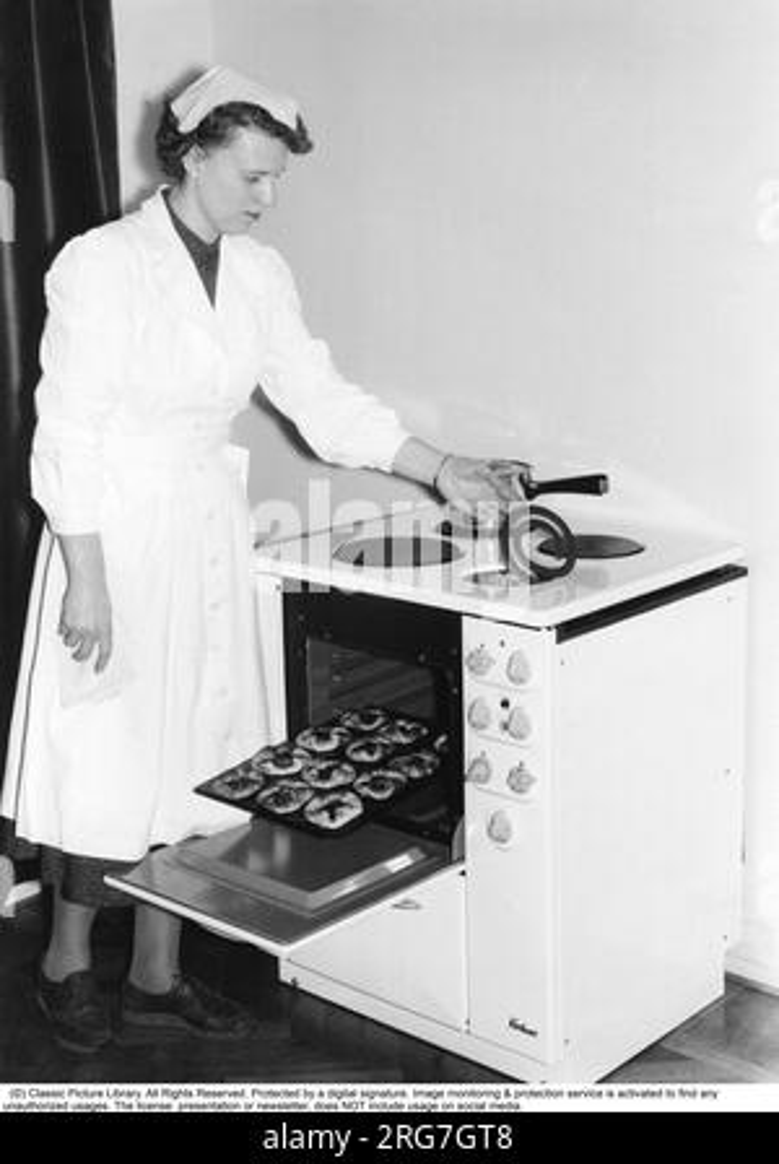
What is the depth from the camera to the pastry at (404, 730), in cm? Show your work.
Opposite edges: (380, 732), (428, 732)
True size parallel to the image plane ~ 6.7 cm
Apparent size = 428 - 380 = 48 px
Focal length ~ 1510 px
Depth = focal length * true size / apparent size = 1510 * 6.7 / 48 = 210.8 cm
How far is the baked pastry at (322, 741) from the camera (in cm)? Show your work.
Opposite edges: (294, 738), (350, 738)
True size parallel to the image plane ~ 7.7 cm
Apparent size = 350 - 294 = 56 px
Depth = focal length * true size / apparent size = 1510 * 7.7 / 56 = 207.6 cm
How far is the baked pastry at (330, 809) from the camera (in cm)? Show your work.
Opposite edges: (303, 818), (364, 806)
True size parallel to the image plane ~ 7.9 cm
Apparent size = sqrt((364 - 303)**2 + (818 - 806)**2) = 62 px
Depth = focal length * true size / apparent size = 1510 * 7.9 / 62 = 192.4 cm
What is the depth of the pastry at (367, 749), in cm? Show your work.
Opposite edges: (345, 750), (390, 750)
True size parallel to the image plane ~ 6.2 cm
Apparent size = 390 - 345 = 45 px
Depth = focal length * true size / apparent size = 1510 * 6.2 / 45 = 208.0 cm
